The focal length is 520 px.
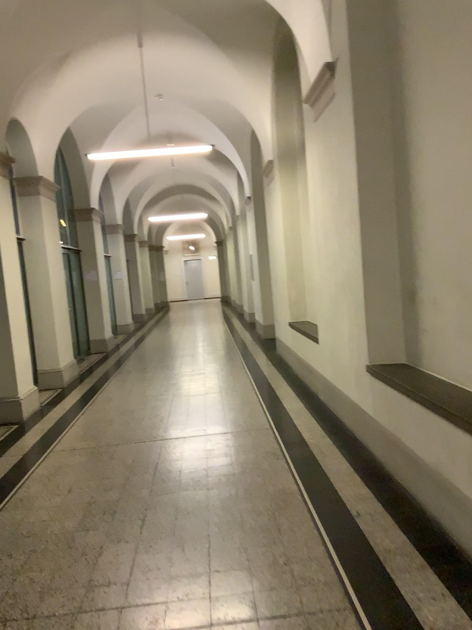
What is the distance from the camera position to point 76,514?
11.0 feet

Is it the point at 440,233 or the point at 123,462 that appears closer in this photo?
the point at 440,233

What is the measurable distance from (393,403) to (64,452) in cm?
286

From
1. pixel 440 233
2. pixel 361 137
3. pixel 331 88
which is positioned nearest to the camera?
pixel 440 233

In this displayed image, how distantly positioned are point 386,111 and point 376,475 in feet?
8.35

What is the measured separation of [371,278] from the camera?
152 inches

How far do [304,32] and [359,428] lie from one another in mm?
3300

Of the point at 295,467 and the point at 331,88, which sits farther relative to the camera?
the point at 331,88

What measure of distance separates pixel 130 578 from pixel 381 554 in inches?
49.4

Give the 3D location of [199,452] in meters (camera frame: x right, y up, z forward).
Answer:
(-0.29, -1.19, 4.30)

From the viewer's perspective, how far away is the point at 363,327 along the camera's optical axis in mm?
3943

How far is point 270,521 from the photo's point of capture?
3064 mm

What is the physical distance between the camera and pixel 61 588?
2566 mm

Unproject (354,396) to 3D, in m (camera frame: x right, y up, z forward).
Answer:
(0.99, -0.74, 4.38)

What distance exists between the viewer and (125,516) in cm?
327

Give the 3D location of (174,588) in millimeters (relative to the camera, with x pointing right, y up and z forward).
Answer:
(-287, -1327, 2486)

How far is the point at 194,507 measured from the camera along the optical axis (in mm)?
3328

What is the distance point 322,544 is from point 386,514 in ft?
1.59

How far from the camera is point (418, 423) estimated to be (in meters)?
3.06

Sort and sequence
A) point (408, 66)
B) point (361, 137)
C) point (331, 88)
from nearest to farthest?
1. point (408, 66)
2. point (361, 137)
3. point (331, 88)

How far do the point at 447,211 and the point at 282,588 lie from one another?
85.4 inches

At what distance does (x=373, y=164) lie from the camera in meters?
3.77
